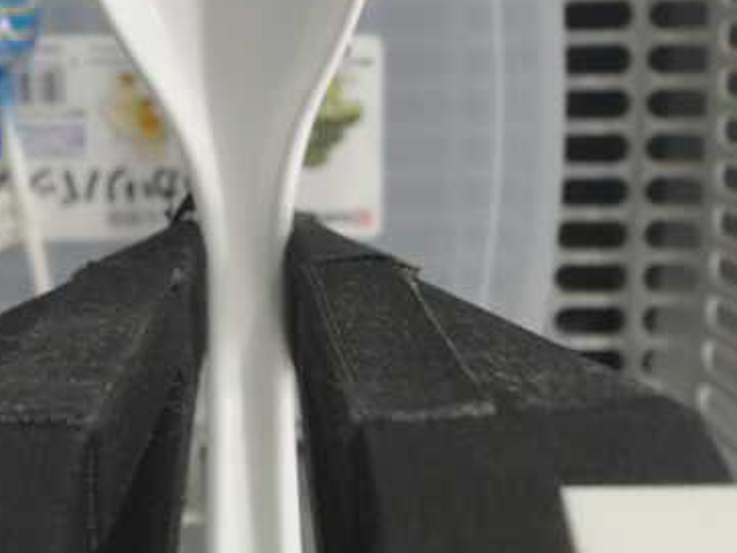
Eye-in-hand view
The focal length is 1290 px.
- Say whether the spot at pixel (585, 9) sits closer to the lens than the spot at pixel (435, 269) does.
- No.
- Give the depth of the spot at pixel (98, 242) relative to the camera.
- 33.1 centimeters.
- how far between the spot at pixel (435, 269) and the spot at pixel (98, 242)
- 8.9 centimeters.
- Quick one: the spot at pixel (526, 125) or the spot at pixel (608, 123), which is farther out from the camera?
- The spot at pixel (608, 123).
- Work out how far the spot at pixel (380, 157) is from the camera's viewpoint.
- 33.7 centimeters.
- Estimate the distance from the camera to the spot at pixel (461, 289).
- 34.5 centimeters.
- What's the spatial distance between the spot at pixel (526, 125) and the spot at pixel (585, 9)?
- 9.8 centimeters.
